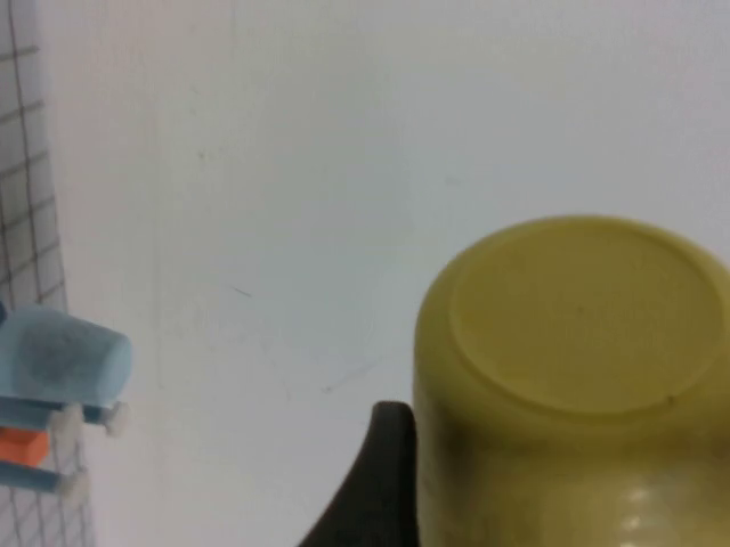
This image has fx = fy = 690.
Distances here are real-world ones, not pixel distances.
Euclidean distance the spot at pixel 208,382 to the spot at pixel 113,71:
36.1 cm
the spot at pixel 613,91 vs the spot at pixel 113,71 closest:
the spot at pixel 613,91
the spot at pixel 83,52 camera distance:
64.3 cm
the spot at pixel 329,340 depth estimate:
73.5 cm
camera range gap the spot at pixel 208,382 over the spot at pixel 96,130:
13.6 cm
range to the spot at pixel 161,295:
76.8 cm
